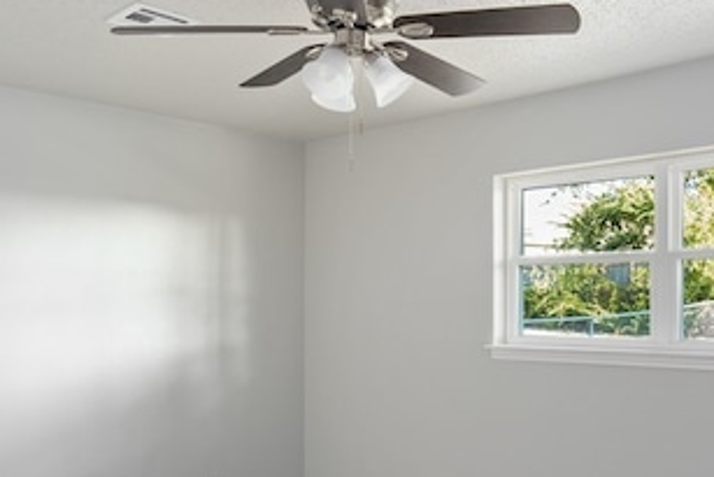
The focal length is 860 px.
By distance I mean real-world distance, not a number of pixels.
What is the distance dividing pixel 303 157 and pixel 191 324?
54.0 inches

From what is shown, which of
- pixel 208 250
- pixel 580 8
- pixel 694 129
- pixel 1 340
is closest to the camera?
pixel 580 8

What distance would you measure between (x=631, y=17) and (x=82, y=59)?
2.39 meters

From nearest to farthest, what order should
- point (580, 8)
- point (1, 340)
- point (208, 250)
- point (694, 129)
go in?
point (580, 8) → point (694, 129) → point (1, 340) → point (208, 250)

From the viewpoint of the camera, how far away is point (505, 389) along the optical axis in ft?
14.6

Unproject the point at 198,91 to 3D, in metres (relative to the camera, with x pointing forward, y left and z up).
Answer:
(4.49, 0.80, 0.75)

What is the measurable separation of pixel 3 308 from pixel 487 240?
250cm

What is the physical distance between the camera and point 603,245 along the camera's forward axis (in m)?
4.21

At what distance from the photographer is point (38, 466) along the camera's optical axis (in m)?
4.48

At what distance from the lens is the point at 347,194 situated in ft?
17.9

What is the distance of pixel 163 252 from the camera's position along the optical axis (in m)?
5.06

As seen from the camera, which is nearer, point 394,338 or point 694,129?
point 694,129

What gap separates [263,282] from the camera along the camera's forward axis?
5.54 metres

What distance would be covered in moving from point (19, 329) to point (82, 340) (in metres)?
0.34

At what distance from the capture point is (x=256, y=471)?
5.40 m

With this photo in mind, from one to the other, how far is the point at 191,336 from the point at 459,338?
1609 millimetres

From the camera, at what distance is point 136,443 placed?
15.9 feet

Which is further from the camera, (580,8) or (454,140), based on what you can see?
(454,140)

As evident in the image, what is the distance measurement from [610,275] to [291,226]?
7.55ft

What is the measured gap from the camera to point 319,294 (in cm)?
564

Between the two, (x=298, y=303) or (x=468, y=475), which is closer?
(x=468, y=475)

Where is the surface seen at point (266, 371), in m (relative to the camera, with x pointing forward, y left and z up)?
(5.51, 0.57, -0.85)

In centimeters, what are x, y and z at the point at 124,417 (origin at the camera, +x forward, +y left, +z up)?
(483, 128, -100)
